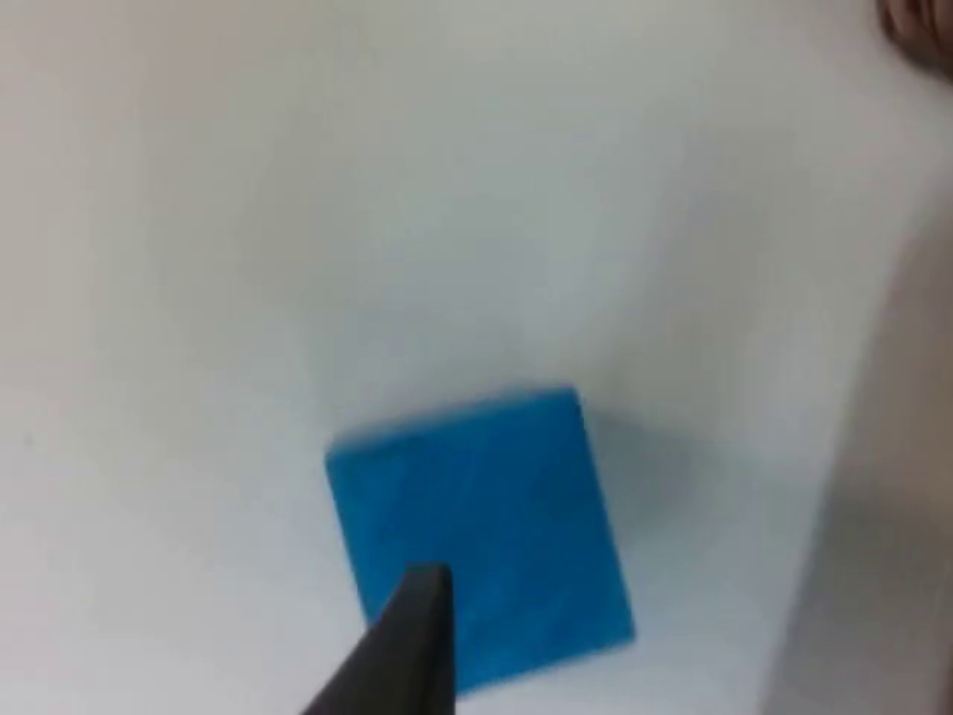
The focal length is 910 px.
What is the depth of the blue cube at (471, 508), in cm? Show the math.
Actual size ≈ 5.1 cm
Opposite edges: (446, 414), (515, 675)
Apparent size = √((515 - 446)² + (675 - 414)²) = 270 px
Depth = focal length · actual size / apparent size = 910 · 5.1 / 270 = 17.2 cm
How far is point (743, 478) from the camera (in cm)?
22.6
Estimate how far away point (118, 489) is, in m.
0.21
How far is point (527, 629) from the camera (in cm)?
17.3
